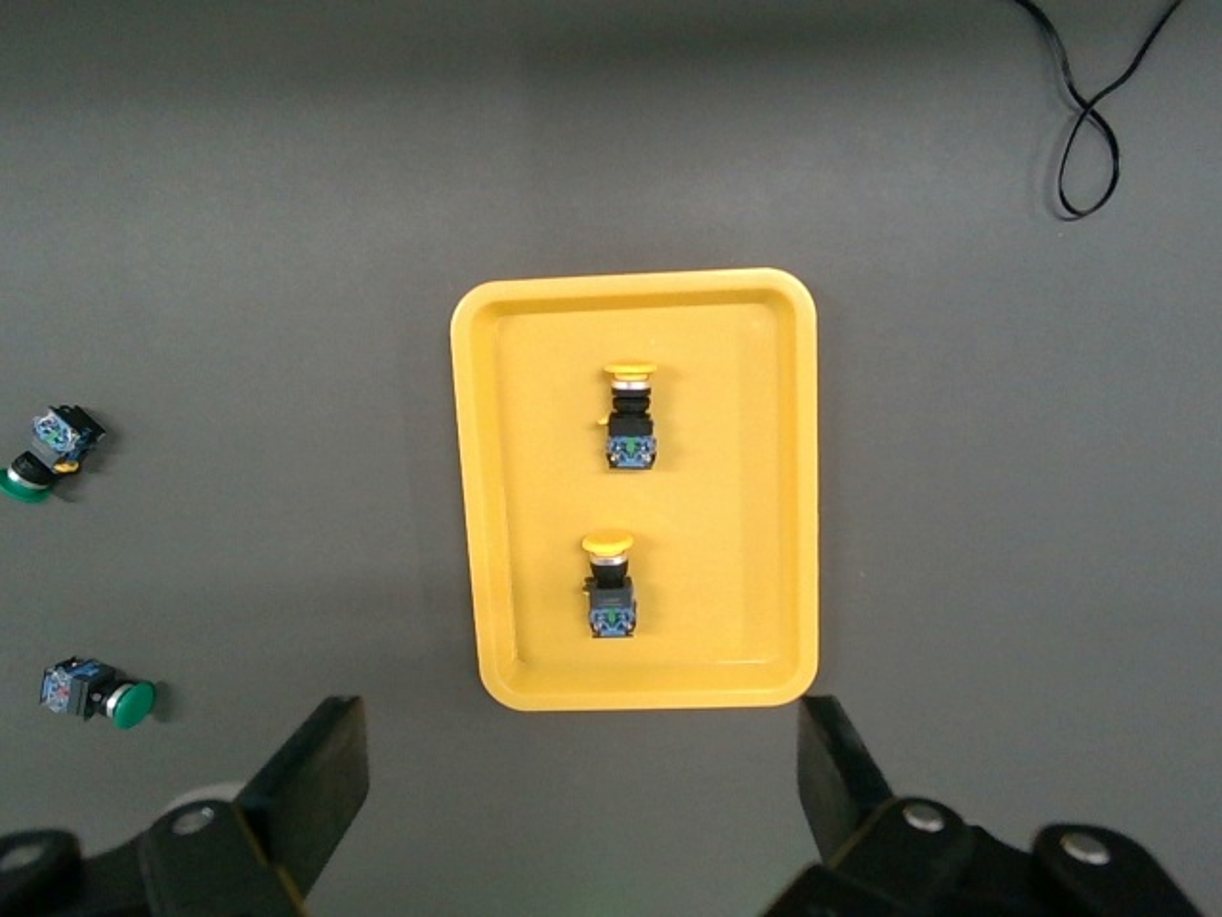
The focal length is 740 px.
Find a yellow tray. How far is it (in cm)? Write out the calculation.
Pixel: (722, 516)
Endpoints: (630, 276), (652, 708)
Span in the image = √((652 − 630)² + (708 − 276)²) = 433 px
True span ≈ 33.5 cm
Distance from the camera = focal length × true span ÷ span in the image = 740 × 33.5 ÷ 433 = 57.3 cm
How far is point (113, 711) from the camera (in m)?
0.608
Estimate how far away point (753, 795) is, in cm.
62.2
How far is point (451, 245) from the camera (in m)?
0.562
